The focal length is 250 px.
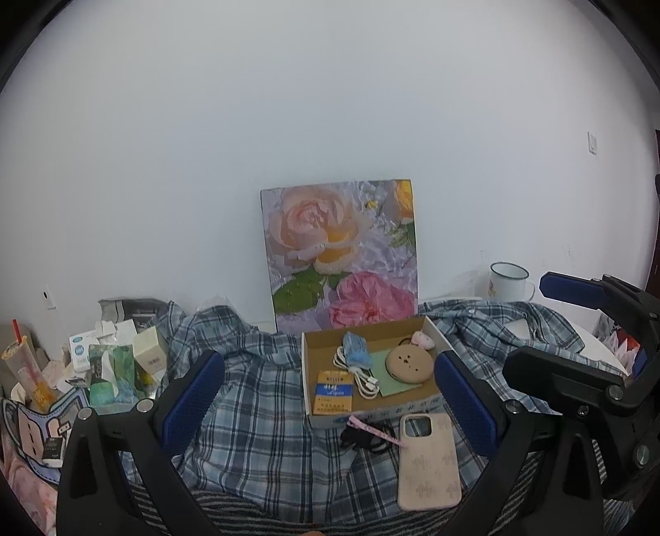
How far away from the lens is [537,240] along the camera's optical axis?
0.599 meters

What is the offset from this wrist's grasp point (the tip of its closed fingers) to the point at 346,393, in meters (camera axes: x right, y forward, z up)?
(0.024, 0.209, -0.132)

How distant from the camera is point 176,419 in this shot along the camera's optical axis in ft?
0.201

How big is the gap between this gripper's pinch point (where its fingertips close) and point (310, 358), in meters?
0.328

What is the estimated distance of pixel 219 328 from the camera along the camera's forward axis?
455 millimetres

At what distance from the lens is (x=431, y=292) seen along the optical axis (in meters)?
0.608

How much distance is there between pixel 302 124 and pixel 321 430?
0.528 m

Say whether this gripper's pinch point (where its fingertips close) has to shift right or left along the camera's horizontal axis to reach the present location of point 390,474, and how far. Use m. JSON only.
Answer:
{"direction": "right", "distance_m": 0.073}

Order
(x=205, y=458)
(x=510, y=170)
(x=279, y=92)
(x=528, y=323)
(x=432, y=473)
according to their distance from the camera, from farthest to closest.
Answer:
(x=510, y=170) → (x=528, y=323) → (x=279, y=92) → (x=205, y=458) → (x=432, y=473)

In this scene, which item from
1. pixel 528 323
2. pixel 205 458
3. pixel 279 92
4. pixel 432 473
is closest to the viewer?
pixel 432 473

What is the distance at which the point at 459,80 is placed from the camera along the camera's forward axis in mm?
410

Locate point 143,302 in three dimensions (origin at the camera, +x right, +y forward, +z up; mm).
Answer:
(-420, 459, -54)

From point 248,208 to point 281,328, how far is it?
0.252 m

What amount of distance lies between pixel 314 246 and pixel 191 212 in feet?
0.895

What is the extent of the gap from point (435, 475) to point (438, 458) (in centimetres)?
2.5

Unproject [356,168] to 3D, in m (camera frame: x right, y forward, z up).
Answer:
(0.053, 0.474, 0.221)

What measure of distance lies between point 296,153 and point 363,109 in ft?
0.546

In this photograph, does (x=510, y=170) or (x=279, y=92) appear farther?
(x=510, y=170)

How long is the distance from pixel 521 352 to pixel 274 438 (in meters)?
0.330

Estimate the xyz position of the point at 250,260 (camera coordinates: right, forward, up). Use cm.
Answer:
(-16.7, 51.8, 3.7)

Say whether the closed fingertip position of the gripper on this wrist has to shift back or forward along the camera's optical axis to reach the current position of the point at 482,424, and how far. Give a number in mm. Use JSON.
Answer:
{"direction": "back", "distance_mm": 67}

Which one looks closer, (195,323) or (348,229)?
(195,323)

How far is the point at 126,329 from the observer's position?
0.388 metres

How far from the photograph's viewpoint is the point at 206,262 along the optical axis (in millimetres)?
505

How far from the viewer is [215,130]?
0.409 meters

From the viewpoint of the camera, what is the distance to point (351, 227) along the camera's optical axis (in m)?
0.480
